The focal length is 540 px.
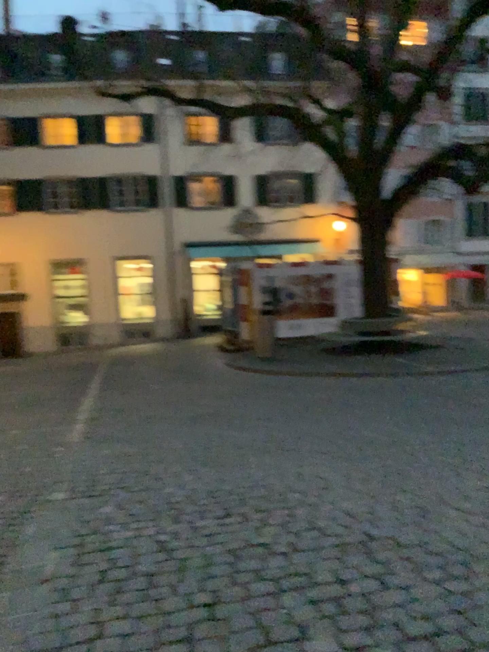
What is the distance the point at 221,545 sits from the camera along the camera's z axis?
306 centimetres

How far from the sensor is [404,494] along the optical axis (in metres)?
3.71

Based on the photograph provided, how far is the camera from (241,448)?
4.97 meters

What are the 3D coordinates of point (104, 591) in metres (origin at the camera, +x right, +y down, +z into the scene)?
(-0.68, 1.33, 2.65)

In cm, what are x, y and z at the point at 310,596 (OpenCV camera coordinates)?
(31, 127, 249)

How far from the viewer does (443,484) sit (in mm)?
3877

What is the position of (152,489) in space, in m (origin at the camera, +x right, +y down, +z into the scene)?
(-0.67, 1.27, 4.05)

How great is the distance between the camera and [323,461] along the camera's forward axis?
4516mm

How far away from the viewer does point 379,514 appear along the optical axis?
134 inches

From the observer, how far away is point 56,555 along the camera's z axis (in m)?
3.06

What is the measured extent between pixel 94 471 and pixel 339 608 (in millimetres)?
2720

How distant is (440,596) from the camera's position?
2451mm

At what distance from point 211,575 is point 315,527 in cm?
78

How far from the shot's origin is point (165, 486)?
13.4ft
